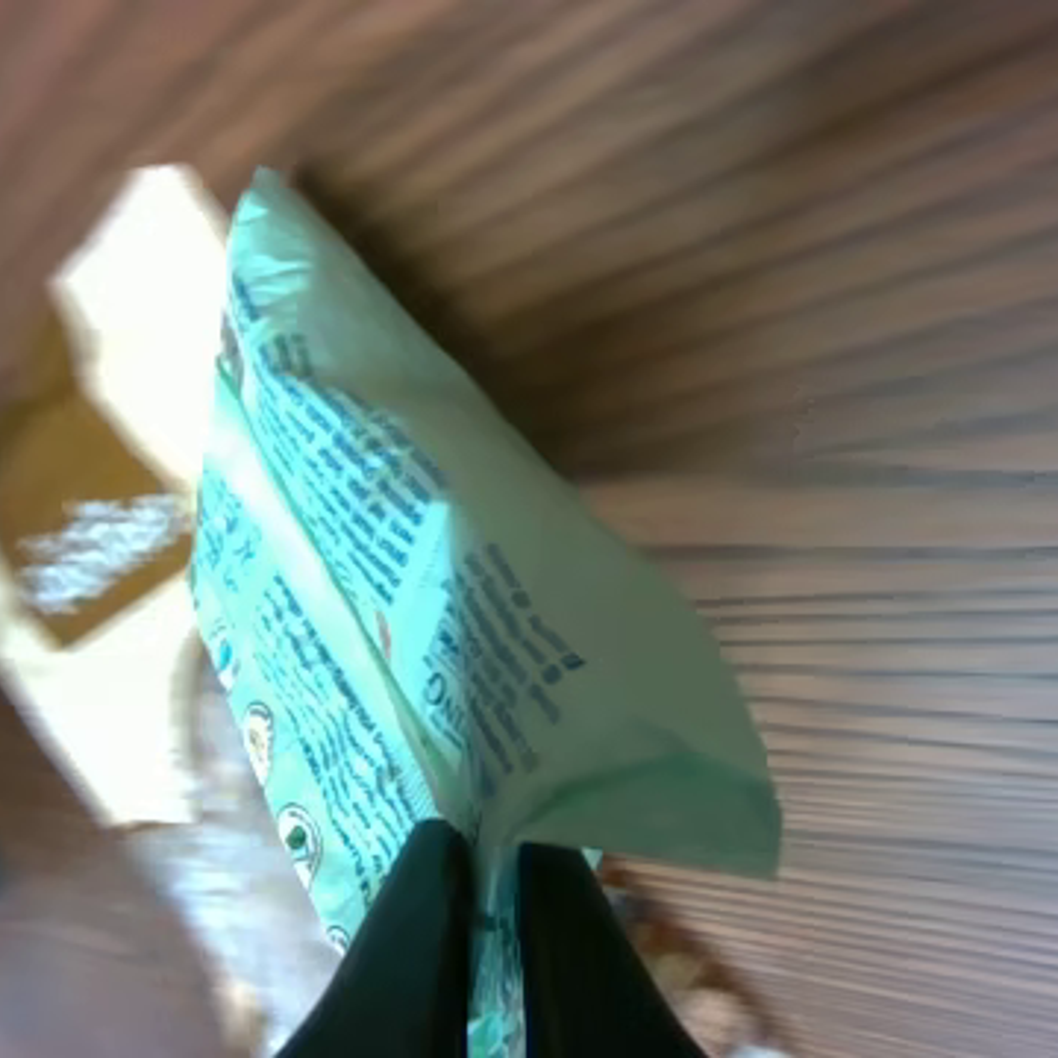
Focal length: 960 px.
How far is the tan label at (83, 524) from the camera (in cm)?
20.5
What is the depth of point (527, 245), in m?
0.144
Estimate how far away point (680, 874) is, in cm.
19.4
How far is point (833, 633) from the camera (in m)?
0.151
